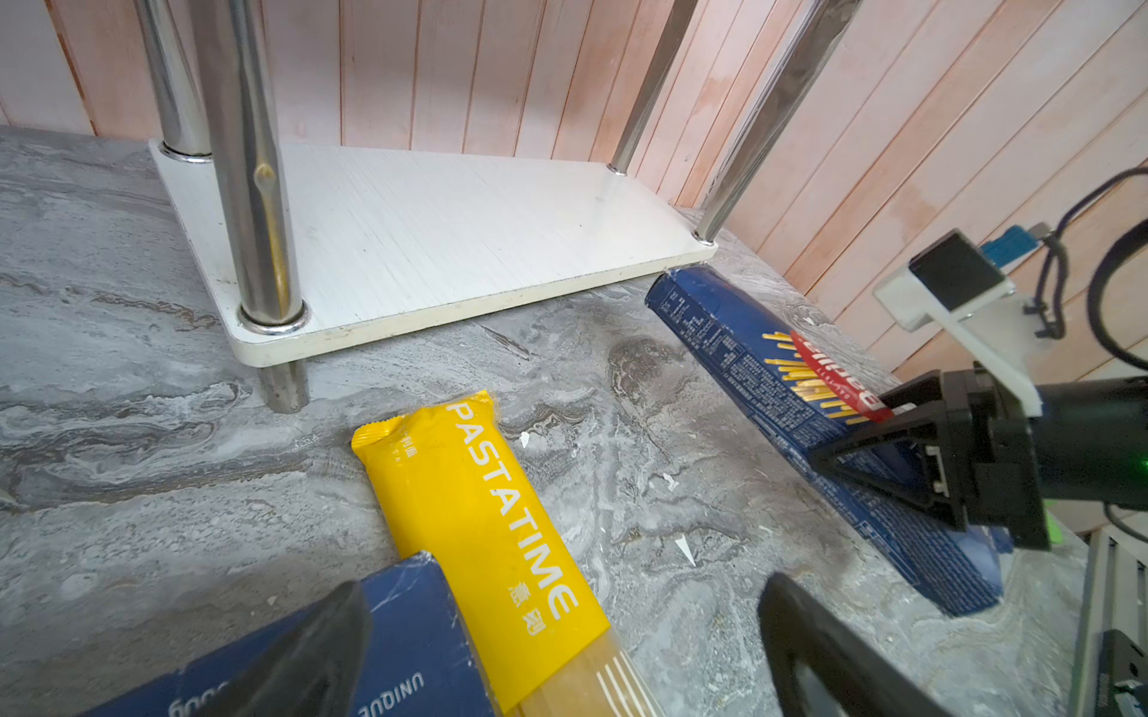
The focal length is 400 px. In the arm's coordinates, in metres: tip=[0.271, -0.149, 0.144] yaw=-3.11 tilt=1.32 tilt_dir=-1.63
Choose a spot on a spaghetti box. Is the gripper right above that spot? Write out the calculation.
Spaghetti box: at (420, 676)
Where the gripper would land: (499, 677)
Error right in the picture: about -0.025 m
Error up in the picture: about -0.002 m
Picture right, in the arm's axes = (cos(yaw), sin(yaw)) = (cos(-3.11), sin(-3.11)) = (-1.000, -0.032)
Picture up, in the arm's axes = (-sin(yaw), cos(yaw)) = (0.032, -1.000)
Move = error right * picture right + error up * picture up = -0.025 * (-1.000, -0.032) + (-0.002) * (0.032, -1.000) = (0.025, 0.003) m
New position = tip + move = (0.271, -0.149) + (0.025, 0.003) = (0.296, -0.146) m
Distance to move = sqrt(0.025^2 + 0.003^2) = 0.025 m
Lined up (within 0.02 m)? 0.025 >= 0.02, so no
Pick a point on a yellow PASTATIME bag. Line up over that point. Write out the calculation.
Yellow PASTATIME bag: at (448, 479)
Where the gripper would land: (499, 677)
Error right in the picture: about -0.029 m
Error up in the picture: about 0.090 m
Picture right, in the arm's axes = (cos(yaw), sin(yaw)) = (cos(-3.11), sin(-3.11)) = (-1.000, -0.032)
Picture up, in the arm's axes = (-sin(yaw), cos(yaw)) = (0.032, -1.000)
Move = error right * picture right + error up * picture up = -0.029 * (-1.000, -0.032) + 0.090 * (0.032, -1.000) = (0.032, -0.089) m
New position = tip + move = (0.271, -0.149) + (0.032, -0.089) = (0.303, -0.238) m
Distance to move = sqrt(0.032^2 + (-0.089)^2) = 0.095 m
Lined up to begin with (within 0.02 m)? 0.095 >= 0.02, so no
